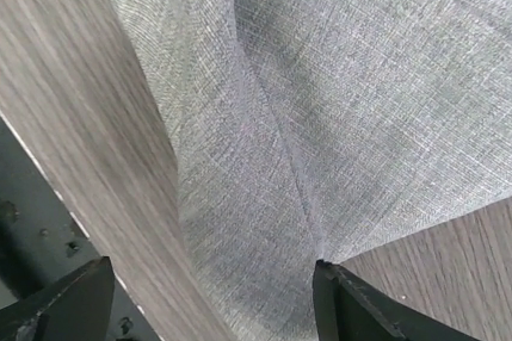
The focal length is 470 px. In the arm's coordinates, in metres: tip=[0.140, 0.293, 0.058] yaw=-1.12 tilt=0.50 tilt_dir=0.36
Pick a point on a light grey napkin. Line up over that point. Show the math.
Light grey napkin: at (359, 87)
Where the gripper would land: (212, 258)
Offset right in the picture ≈ 0.055 m
Offset up in the picture ≈ 0.053 m
Picture right, in the arm's axes = (cos(yaw), sin(yaw)) = (cos(-1.12), sin(-1.12)) = (0.436, -0.900)
Picture up, in the arm's axes = (-sin(yaw), cos(yaw)) = (0.900, 0.436)
Move = offset right · picture right + offset up · picture up = 0.055 · (0.436, -0.900) + 0.053 · (0.900, 0.436) = (0.072, -0.026) m
New position = tip + move = (0.140, 0.293) + (0.072, -0.026) = (0.212, 0.267) m
Length of the move = √(0.072² + (-0.026)²) = 0.077 m
Already lined up (within 0.02 m)? 0.077 ≥ 0.02, so no
